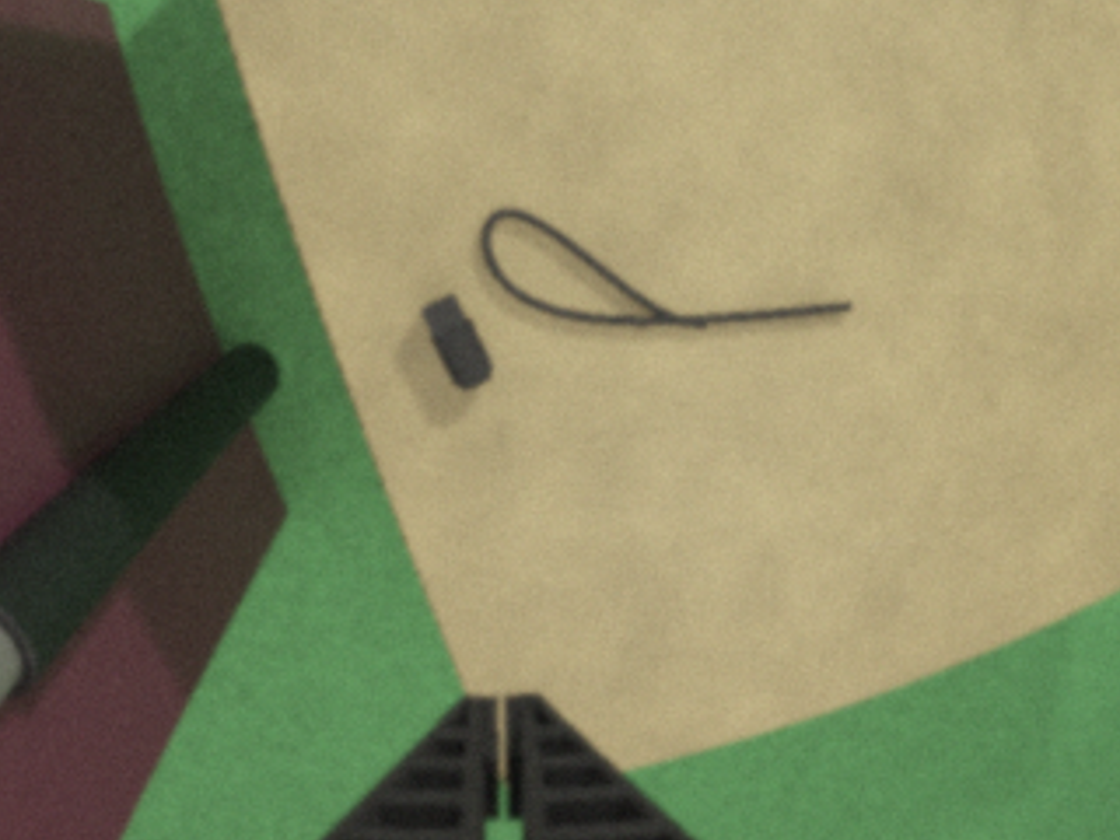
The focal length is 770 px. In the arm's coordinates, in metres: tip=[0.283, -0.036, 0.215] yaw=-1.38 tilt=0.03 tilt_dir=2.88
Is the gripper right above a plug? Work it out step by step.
Plug: pixel (456, 344)
Spot straight below the gripper: (498, 334)
Gap right in the picture ≈ -0.020 m
Gap up in the picture ≈ -0.001 m
Picture right, in the arm's axes = (cos(yaw), sin(yaw)) = (cos(-1.38), sin(-1.38)) = (0.190, -0.982)
Picture up, in the arm's axes = (-sin(yaw), cos(yaw)) = (0.982, 0.190)
Move = gap right * picture right + gap up * picture up = -0.020 * (0.190, -0.982) + (-0.001) * (0.982, 0.190) = (-0.005, 0.019) m
New position = tip + move = (0.283, -0.036) + (-0.005, 0.019) = (0.278, -0.017) m
Length of the move = sqrt((-0.005)^2 + 0.019^2) = 0.01965 m
Lined up (within 0.02 m)? 0.01965 < 0.02, so yes
